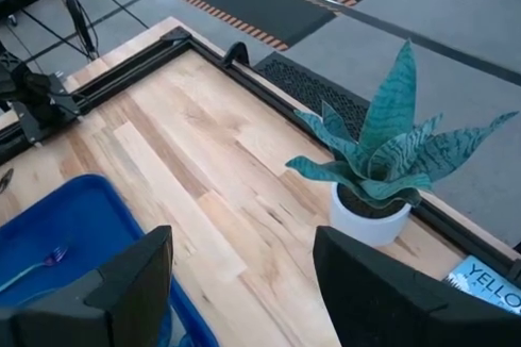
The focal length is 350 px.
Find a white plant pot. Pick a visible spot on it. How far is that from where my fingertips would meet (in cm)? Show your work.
Where the fingertips would meet: pixel (245, 244), depth ≈ 10.9 cm
White plant pot: pixel (374, 232), depth ≈ 44.0 cm
Ahead = object depth - fingertip depth = 44.0 - 10.9 = 33.1 cm
Right of the fingertips ≈ 19.7 cm
Down from the fingertips ≈ 4.1 cm
Total distance = sqrt(ahead^2 + right^2 + down^2) = sqrt(33.1^2 + 19.7^2 + 4.1^2) = 38.7 cm
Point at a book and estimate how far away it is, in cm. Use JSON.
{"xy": [474, 278], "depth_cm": 41.9}
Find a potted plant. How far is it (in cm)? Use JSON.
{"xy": [389, 164], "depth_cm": 38.4}
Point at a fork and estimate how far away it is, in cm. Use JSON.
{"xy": [55, 255], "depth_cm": 58.3}
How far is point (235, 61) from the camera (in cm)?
76.3
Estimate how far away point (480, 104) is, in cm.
166.8
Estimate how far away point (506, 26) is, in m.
1.937
